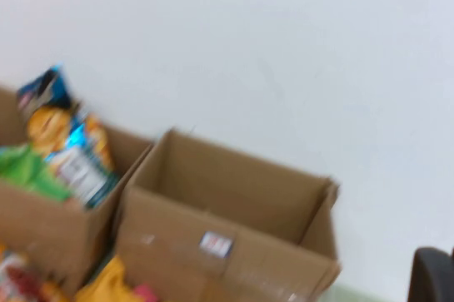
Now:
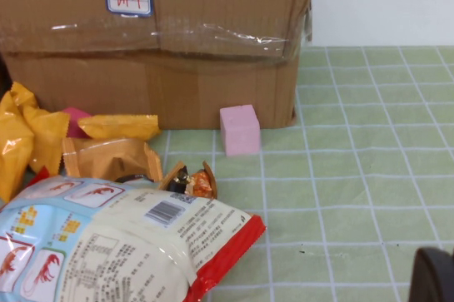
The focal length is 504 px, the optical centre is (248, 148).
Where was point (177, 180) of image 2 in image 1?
out of view
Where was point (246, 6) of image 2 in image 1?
[289, 273]
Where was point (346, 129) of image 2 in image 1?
out of view
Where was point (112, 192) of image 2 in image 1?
out of view
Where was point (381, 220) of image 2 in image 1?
out of view
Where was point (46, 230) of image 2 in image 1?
out of view
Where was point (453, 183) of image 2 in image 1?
out of view
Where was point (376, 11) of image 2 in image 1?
[379, 274]
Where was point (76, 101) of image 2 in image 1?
[149, 282]
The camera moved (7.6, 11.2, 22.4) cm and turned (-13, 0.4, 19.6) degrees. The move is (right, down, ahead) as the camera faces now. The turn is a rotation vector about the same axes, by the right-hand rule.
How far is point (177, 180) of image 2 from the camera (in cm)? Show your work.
In image 1: out of view, so can't triangulate
Estimated depth ≈ 47.4 cm
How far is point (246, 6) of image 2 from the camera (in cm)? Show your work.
In image 1: (289, 273)
Lens distortion: small
With the camera's turn undone = (289, 273) rotated by (13, -0.4, -19.6) degrees = (304, 139)
Shift in y = 139 - 6 = 133 px
Pixels from centre = 139 - 148 = -9 px
Depth = (focal length × move down - pixels from centre × move ahead) / shift = (504 × 11.2 - (-9) × 22.4) / 133 = (5644.8 - (-201.6)) / 133 = 5846.4 / 133 = 44.0 cm
